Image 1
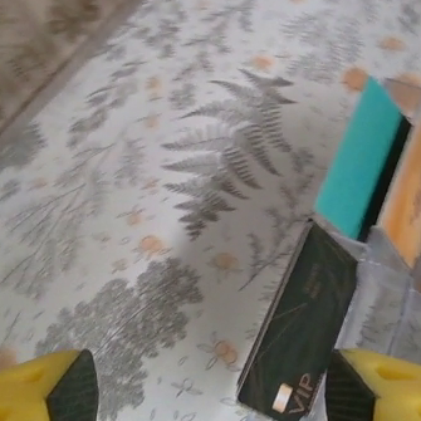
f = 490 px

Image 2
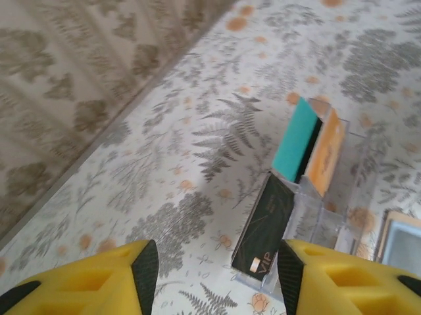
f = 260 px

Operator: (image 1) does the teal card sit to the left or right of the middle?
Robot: right
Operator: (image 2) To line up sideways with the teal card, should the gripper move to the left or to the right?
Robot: right
